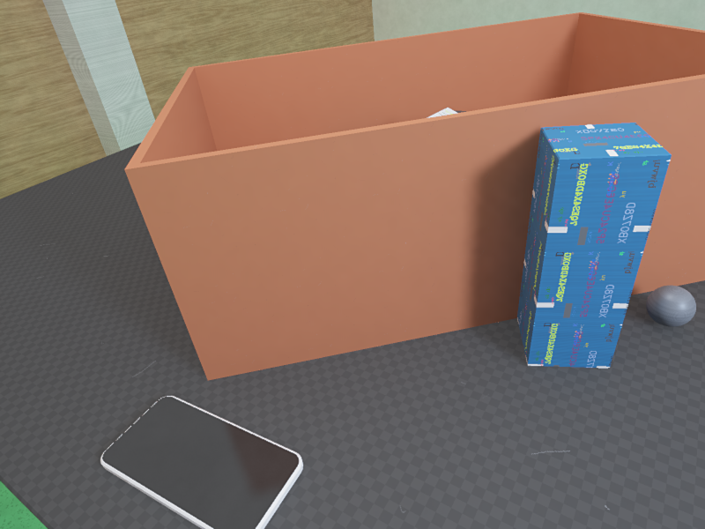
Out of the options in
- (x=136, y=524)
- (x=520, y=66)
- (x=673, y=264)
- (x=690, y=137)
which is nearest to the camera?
(x=136, y=524)

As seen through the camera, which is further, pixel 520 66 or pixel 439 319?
pixel 520 66

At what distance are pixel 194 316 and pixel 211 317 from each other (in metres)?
0.014

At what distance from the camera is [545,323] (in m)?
0.401

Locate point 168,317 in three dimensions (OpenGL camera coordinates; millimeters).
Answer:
(-215, -62, -547)

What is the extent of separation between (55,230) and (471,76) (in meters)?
0.723

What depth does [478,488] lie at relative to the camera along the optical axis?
0.340 meters

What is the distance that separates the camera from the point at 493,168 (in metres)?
0.388

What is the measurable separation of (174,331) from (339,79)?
17.15 inches

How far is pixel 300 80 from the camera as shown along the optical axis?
0.694m

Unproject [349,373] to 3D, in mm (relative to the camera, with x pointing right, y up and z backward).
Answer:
(-3, -104, -446)

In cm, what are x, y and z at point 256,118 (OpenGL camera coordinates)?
(-14.6, 22.3, -71.2)

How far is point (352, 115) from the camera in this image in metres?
0.735

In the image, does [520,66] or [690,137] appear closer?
[690,137]

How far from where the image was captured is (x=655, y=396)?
391 millimetres

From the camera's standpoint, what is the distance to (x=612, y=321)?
39.0 cm

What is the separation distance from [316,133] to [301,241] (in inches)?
15.59

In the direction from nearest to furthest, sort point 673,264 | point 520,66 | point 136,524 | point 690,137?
point 136,524 < point 690,137 < point 673,264 < point 520,66

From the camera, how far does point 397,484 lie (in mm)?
350

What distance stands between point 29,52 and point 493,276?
2553 mm

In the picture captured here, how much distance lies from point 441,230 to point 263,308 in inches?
6.85

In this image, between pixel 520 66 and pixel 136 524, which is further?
pixel 520 66

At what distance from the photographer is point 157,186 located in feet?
1.136
